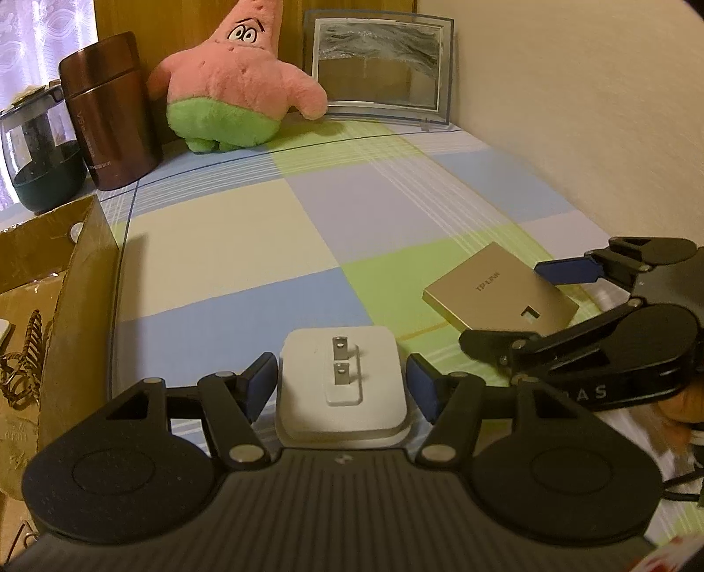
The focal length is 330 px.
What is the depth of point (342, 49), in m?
0.388
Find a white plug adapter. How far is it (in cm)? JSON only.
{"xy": [341, 396], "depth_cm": 12.5}
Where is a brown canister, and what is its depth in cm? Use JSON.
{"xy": [104, 86], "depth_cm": 25.3}
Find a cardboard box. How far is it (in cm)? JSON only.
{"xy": [84, 269], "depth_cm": 16.6}
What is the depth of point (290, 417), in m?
0.122
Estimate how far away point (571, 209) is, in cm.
30.0
